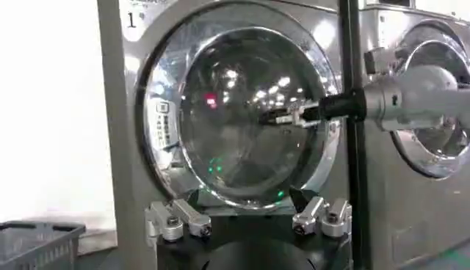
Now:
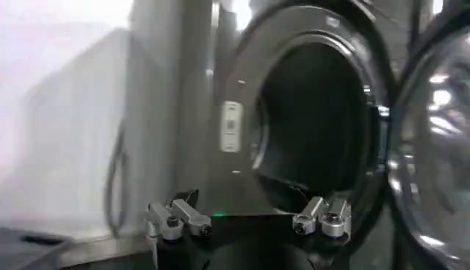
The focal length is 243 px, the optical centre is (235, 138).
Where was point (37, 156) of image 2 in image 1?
[61, 167]
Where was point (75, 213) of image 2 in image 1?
[96, 209]
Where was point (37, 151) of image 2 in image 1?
[61, 163]
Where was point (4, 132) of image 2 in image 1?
[36, 152]
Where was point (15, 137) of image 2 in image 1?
[43, 155]
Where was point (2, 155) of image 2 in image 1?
[37, 169]
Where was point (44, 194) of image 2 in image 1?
[71, 196]
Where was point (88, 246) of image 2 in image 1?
[109, 234]
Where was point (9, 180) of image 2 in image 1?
[45, 187]
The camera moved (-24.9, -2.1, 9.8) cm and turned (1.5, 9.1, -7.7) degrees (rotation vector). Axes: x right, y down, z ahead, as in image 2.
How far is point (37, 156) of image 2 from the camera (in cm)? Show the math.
Match in image 1: (61, 167)
Lens distortion: small
With the camera's turn undone = (61, 167) rotated by (-1.5, -9.1, 7.7) degrees = (-9, 148)
Disparity in x = -9 − 37 = -46 px
Pixels from centre = -9 − 235 = -244 px
Depth = (focal length × move right − pixels from centre × move ahead) / disparity = (243 × (-24.9) − (-244) × 9.8) / (-46) = (-6050.7 − (-2391.2)) / (-46) = -3659.5 / (-46) = 79.6 cm
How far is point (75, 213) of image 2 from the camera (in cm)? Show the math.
Match in image 1: (96, 209)
Lens distortion: small
With the camera's turn undone = (96, 209) rotated by (-1.5, -9.1, 7.7) degrees = (28, 200)
Disparity in x = 28 − 75 = -47 px
Pixels from centre = 28 − 235 = -207 px
Depth = (focal length × move right − pixels from centre × move ahead) / disparity = (243 × (-24.9) − (-207) × 9.8) / (-47) = (-6050.7 − (-2028.6)) / (-47) = -4022.1 / (-47) = 85.6 cm
